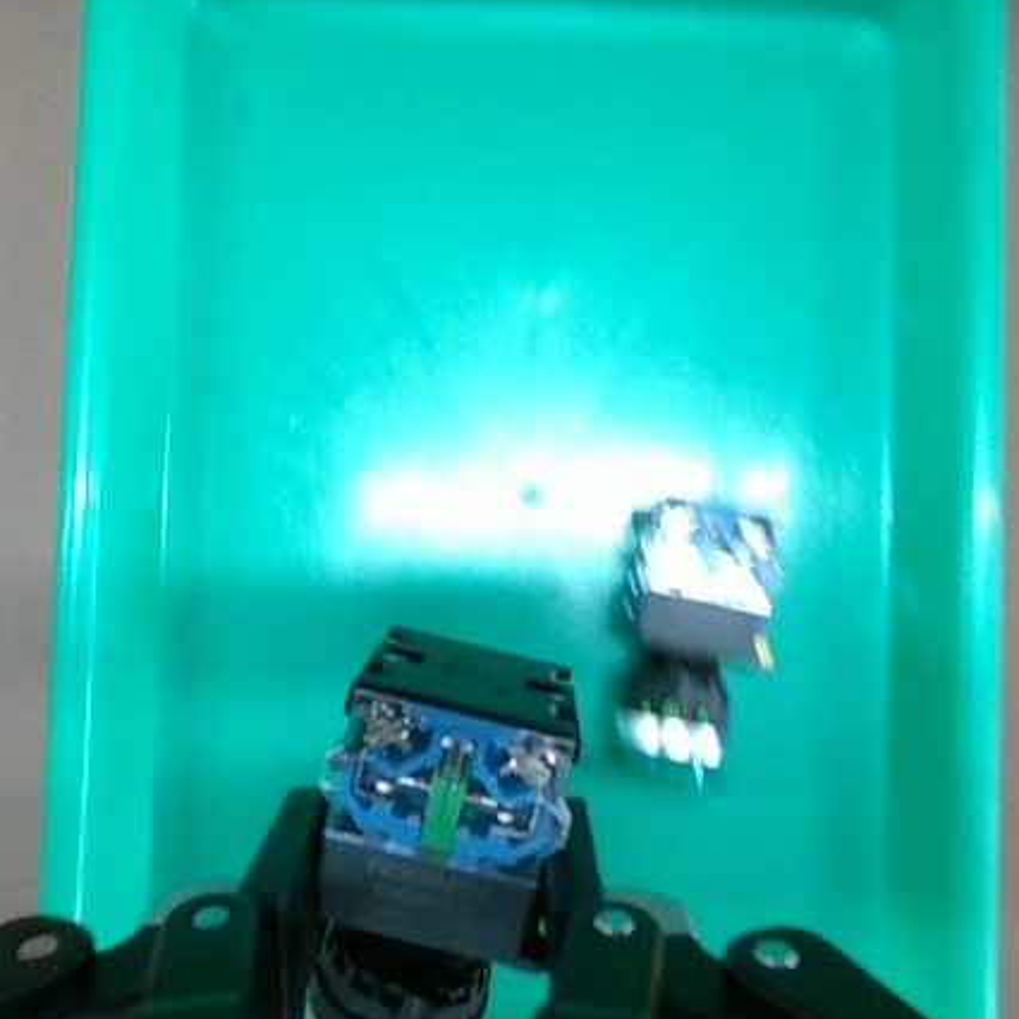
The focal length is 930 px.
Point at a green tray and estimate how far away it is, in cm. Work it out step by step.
Pixel: (484, 245)
Endpoints: (63, 482), (998, 495)
Size in the image = √((998 - 63)² + (495 - 482)²) = 935 px
Actual size ≈ 24.9 cm
Depth = focal length · actual size / size in the image = 930 · 24.9 / 935 = 24.8 cm
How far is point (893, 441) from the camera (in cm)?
26.9
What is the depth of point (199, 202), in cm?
27.1
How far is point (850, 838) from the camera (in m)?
0.264
